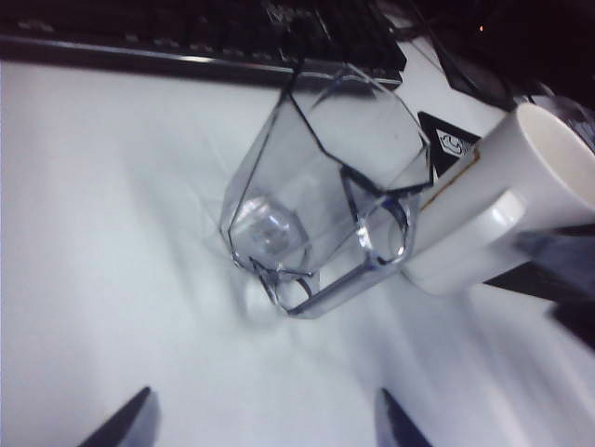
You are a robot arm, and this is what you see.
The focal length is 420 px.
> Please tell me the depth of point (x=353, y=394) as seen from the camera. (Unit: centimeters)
Roughly 23.0 centimeters.
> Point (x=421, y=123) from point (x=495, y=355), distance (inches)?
Roughly 9.7 inches.
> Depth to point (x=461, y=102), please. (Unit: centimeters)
Roughly 53.7 centimeters.
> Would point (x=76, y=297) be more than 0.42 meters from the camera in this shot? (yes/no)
No.
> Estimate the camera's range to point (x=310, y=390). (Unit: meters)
Roughly 0.218 meters.
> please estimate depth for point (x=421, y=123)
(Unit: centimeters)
Roughly 44.7 centimeters.
